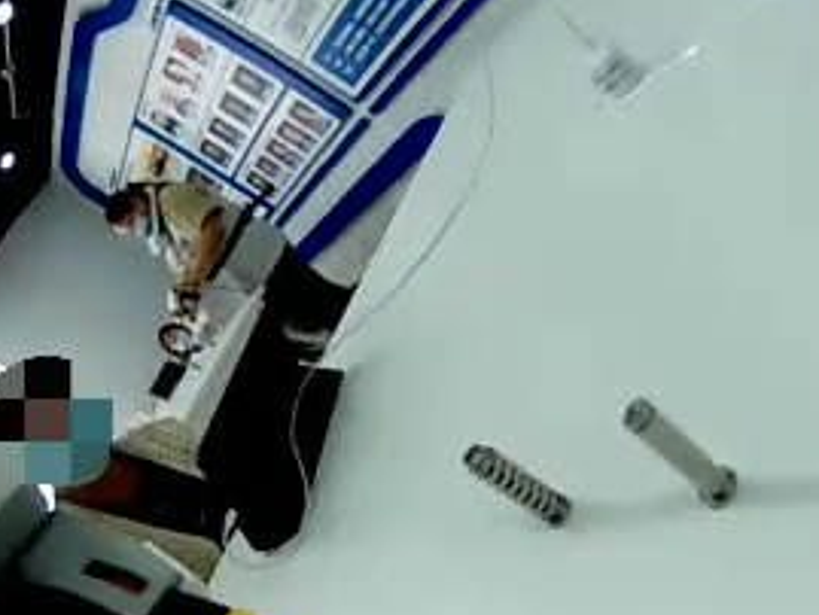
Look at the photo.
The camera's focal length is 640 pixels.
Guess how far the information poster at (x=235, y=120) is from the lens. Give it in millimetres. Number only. 3249
